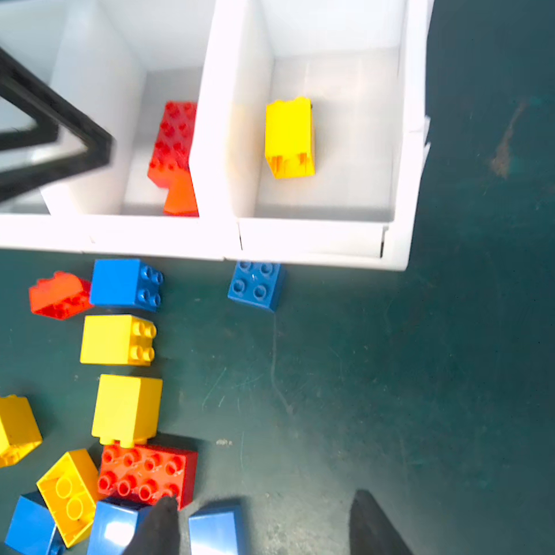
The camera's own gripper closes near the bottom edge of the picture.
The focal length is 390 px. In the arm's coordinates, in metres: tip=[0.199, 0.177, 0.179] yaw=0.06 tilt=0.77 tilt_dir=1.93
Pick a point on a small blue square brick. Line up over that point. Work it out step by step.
Small blue square brick: pixel (257, 284)
Going straight down, the gripper lands at: (323, 446)
Offset right in the picture ~ -0.039 m
Offset up in the picture ~ 0.101 m
Picture right, in the arm's axes = (cos(yaw), sin(yaw)) = (cos(0.06), sin(0.06)) = (0.998, 0.060)
Picture up, in the arm's axes = (-sin(yaw), cos(yaw)) = (-0.060, 0.998)
Move = offset right * picture right + offset up * picture up = -0.039 * (0.998, 0.060) + 0.101 * (-0.060, 0.998) = (-0.045, 0.098) m
Goal = tip + move = (0.199, 0.177) + (-0.045, 0.098) = (0.154, 0.275) m
Distance to move = sqrt((-0.045)**2 + 0.098**2) = 0.108 m
Lined up to begin with (within 0.02 m)? 0.108 >= 0.02, so no
